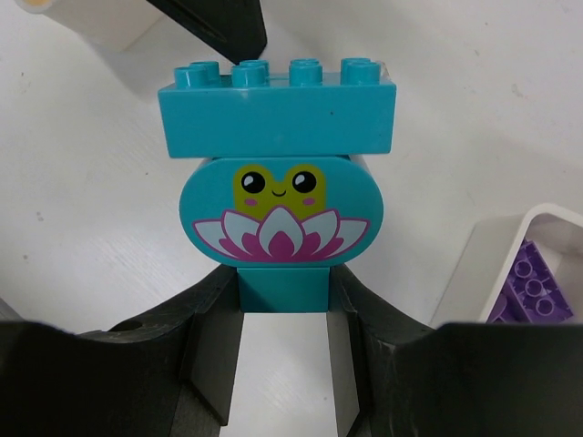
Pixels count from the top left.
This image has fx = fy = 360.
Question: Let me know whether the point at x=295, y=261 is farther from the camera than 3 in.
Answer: Yes.

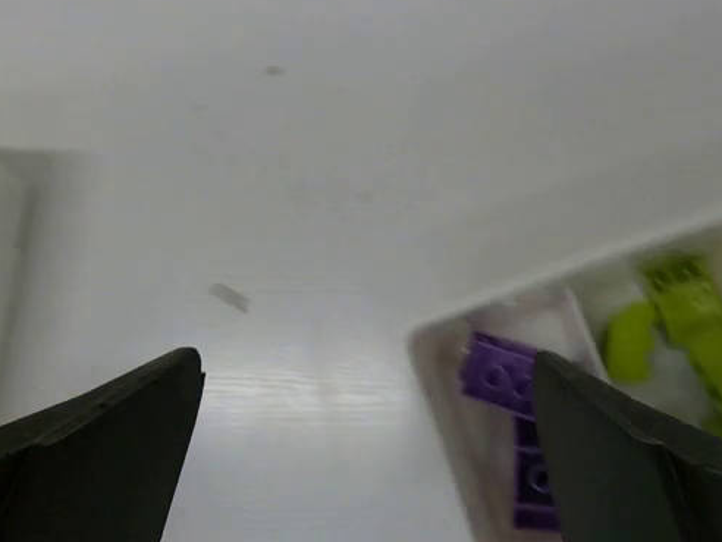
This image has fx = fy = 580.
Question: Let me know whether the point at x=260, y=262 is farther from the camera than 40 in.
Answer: No.

